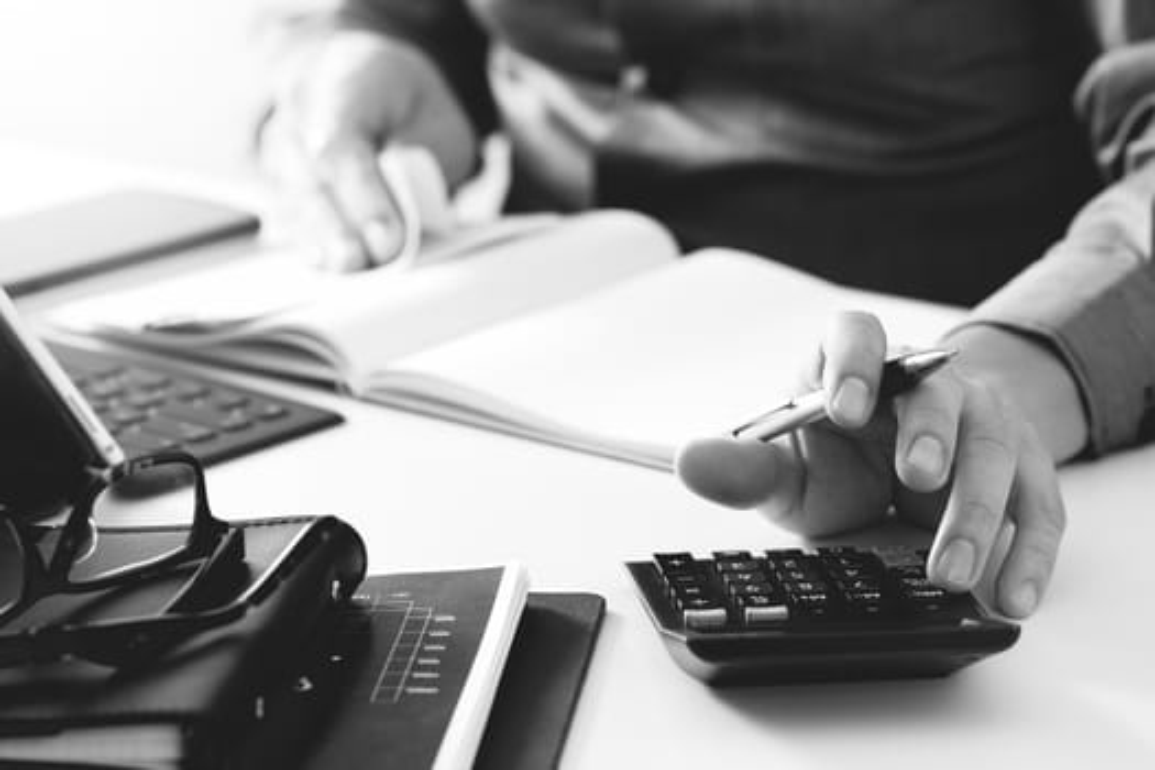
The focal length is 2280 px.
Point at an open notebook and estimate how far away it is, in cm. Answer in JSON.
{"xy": [524, 331], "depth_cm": 96.0}
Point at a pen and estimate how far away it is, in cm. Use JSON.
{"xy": [815, 401], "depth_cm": 74.1}
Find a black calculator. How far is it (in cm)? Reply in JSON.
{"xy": [812, 617], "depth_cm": 69.0}
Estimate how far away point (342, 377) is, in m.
0.933
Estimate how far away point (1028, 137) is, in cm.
122.2
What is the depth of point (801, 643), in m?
0.678
